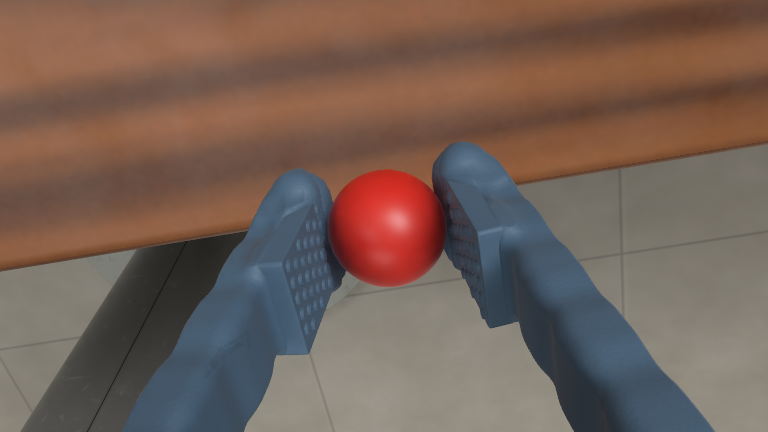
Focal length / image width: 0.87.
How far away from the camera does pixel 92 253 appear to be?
0.312 m

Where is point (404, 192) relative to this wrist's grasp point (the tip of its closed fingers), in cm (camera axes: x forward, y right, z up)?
(-2.1, 0.4, 0.5)

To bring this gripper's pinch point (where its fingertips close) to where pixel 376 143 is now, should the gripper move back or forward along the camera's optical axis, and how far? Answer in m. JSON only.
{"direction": "forward", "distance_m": 0.106}

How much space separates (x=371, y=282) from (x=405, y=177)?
2.7 centimetres

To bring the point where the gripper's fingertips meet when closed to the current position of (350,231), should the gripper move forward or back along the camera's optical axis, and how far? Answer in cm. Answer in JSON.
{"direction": "back", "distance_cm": 2.2}

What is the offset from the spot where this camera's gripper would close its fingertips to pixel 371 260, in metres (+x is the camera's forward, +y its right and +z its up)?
(-0.022, -0.004, -0.011)

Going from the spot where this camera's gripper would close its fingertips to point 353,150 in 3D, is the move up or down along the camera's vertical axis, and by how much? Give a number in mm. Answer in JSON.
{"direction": "up", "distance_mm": 27}

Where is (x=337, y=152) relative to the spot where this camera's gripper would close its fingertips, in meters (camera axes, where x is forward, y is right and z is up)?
(0.108, -0.021, 0.026)

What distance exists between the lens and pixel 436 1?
255 mm

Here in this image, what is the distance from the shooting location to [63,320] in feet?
4.141

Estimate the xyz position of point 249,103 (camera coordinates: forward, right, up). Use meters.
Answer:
(0.275, -0.055, 0.046)

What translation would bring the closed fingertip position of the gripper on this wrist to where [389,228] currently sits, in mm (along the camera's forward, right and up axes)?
(-25, 0, -4)

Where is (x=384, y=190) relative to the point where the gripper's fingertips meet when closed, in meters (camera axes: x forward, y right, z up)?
(-0.022, -0.001, 0.005)

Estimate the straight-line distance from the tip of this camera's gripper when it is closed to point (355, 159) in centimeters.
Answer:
11.3

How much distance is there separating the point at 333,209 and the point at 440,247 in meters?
0.027

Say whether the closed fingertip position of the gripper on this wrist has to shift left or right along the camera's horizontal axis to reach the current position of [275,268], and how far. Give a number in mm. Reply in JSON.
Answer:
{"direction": "left", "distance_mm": 24}

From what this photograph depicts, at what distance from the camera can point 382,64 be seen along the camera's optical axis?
26.7 centimetres

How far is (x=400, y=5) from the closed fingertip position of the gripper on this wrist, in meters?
0.113

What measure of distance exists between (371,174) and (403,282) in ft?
0.089

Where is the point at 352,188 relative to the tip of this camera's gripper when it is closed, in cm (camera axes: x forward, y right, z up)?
(-1.7, -0.9, 0.6)
